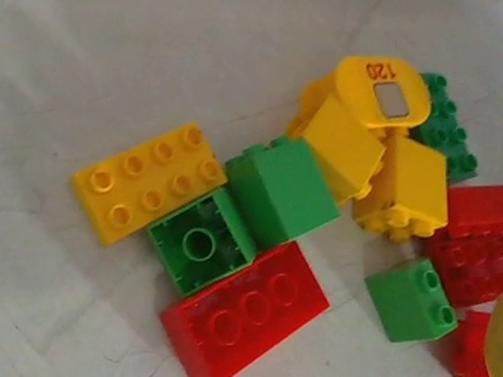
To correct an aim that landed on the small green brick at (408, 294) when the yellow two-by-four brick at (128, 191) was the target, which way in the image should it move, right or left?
Left.
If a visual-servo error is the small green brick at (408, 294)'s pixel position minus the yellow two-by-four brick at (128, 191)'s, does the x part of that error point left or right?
Right.
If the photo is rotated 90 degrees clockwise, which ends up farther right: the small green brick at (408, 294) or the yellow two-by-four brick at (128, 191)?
The yellow two-by-four brick.
